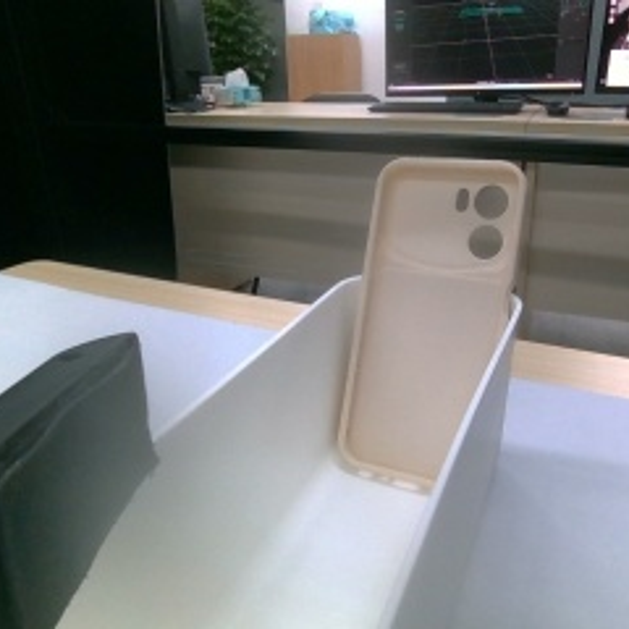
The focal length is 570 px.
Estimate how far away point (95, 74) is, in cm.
134.9
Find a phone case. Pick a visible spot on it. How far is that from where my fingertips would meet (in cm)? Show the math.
Where the fingertips would meet: at (416, 346), depth ≈ 11.2 cm
Phone case: at (446, 208), depth ≈ 30.4 cm
Ahead = object depth − fingertip depth = 30.4 − 11.2 = 19.2 cm
Right of the fingertips ≈ 3.1 cm
Down from the fingertips ≈ -6.2 cm
Straight-line distance = √(ahead² + right² + down²) = √(19.2² + 3.1² + (-6.2)²) = 20.4 cm
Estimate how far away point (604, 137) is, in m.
1.024
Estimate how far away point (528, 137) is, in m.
1.050
